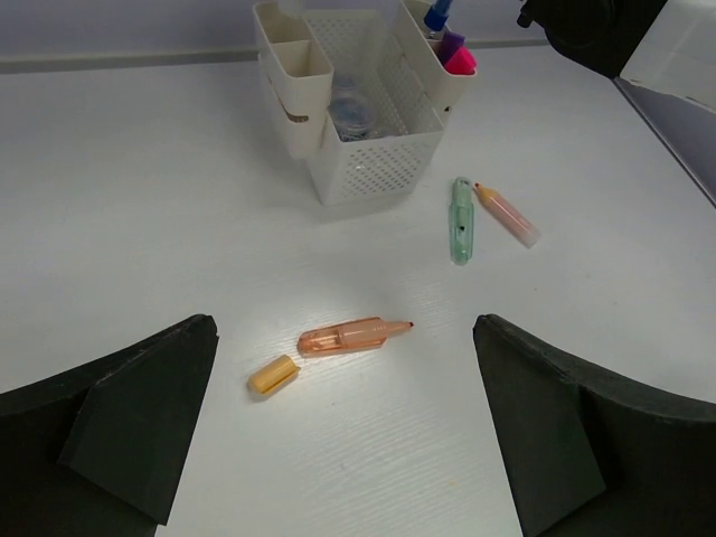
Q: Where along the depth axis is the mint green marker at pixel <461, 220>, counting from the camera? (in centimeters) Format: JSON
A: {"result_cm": 51.6}
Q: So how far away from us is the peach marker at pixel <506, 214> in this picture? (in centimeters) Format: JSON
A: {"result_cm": 53.7}
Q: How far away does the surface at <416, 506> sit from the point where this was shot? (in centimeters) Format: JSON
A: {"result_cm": 37.0}
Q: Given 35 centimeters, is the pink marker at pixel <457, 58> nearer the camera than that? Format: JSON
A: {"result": false}
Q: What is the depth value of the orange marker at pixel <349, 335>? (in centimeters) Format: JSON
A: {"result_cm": 41.2}
